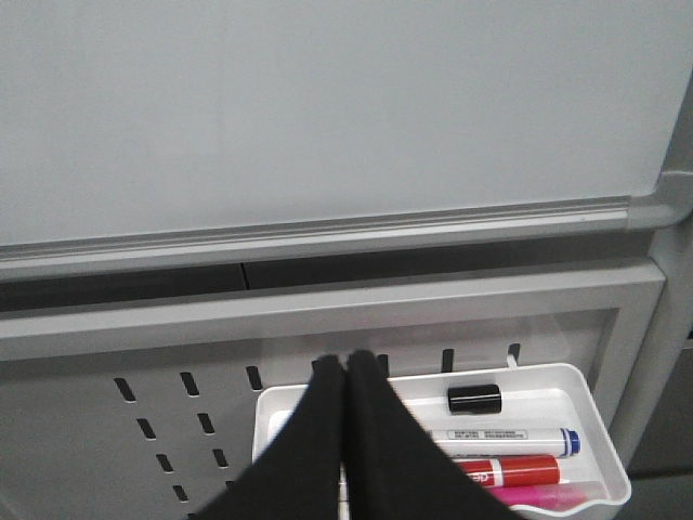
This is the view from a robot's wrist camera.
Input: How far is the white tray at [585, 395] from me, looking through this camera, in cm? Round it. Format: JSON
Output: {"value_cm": 36}
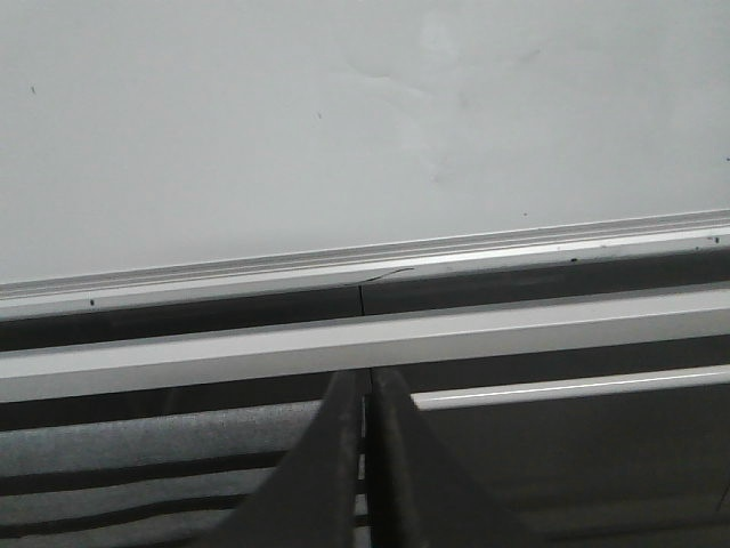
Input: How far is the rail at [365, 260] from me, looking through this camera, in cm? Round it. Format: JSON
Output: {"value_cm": 25}
